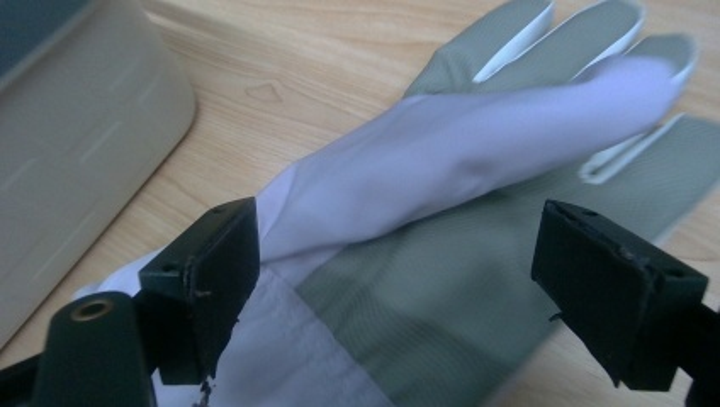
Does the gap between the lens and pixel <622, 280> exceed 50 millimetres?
yes

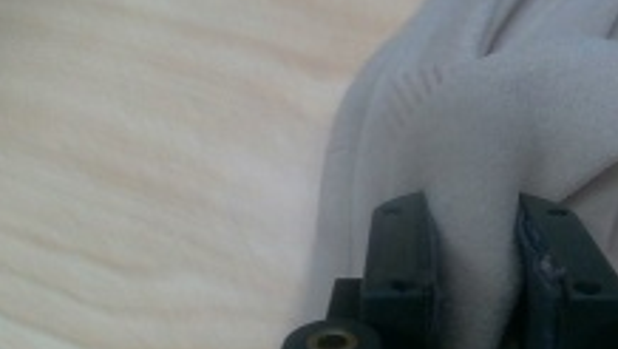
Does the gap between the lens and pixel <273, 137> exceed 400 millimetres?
no

